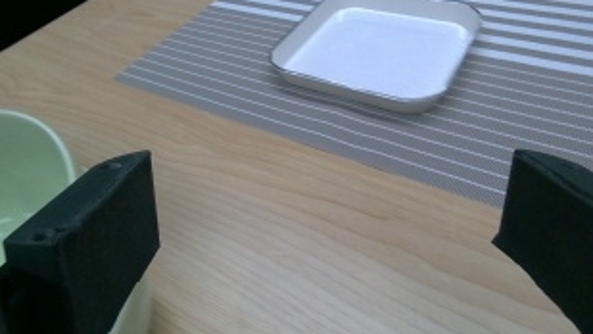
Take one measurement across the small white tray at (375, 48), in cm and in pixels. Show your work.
Physical span: about 14.6 cm
Edge pixels: (300, 25), (458, 64)
Span in pixels = sqrt((458 - 300)^2 + (64 - 25)^2) = 163 px
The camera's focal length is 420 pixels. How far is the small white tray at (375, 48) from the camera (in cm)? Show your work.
Depth = focal length * physical span / span in pixels = 420 * 14.6 / 163 = 37.6 cm
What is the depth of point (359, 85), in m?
0.340
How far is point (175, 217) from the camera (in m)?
0.272
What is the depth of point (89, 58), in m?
0.431
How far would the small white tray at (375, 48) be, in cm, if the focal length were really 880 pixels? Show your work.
Depth = focal length * physical span / span in pixels = 880 * 14.6 / 163 = 78.8 cm
